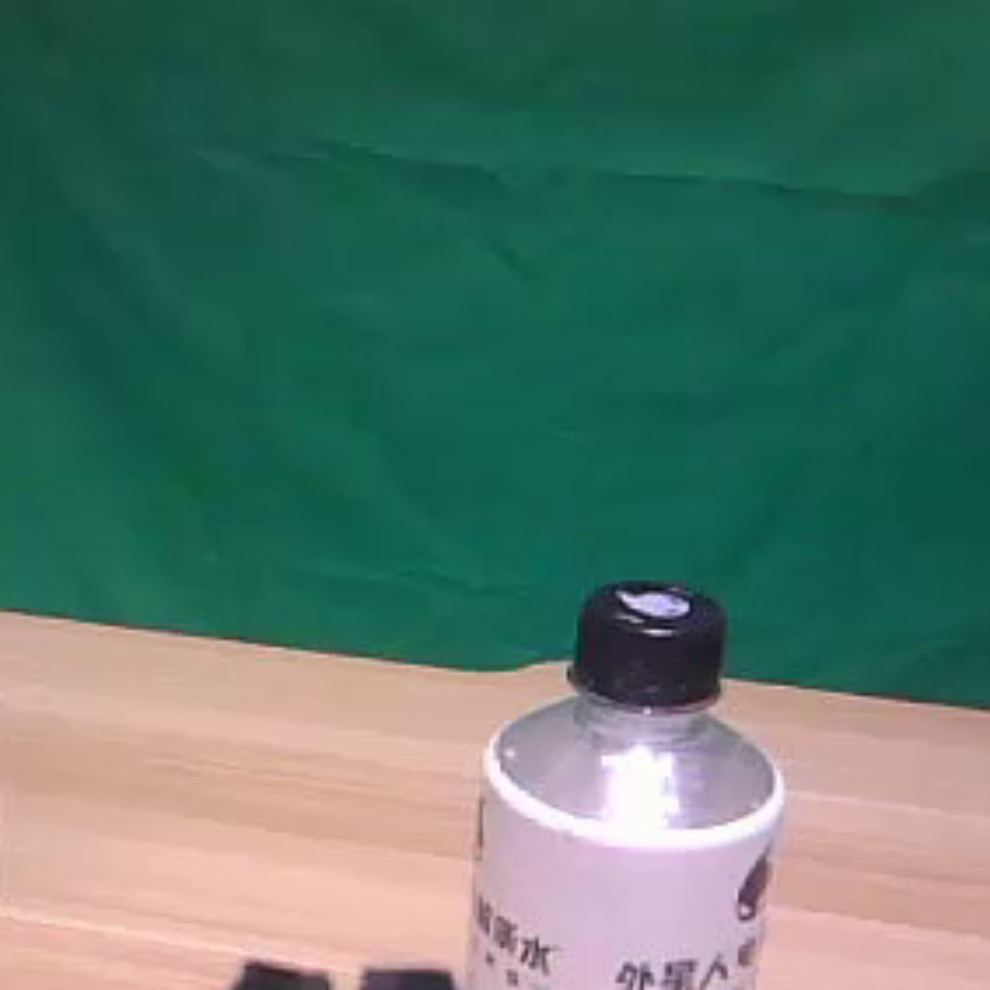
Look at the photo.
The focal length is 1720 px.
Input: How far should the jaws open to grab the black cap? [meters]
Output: 0.029
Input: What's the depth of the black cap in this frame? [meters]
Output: 0.346
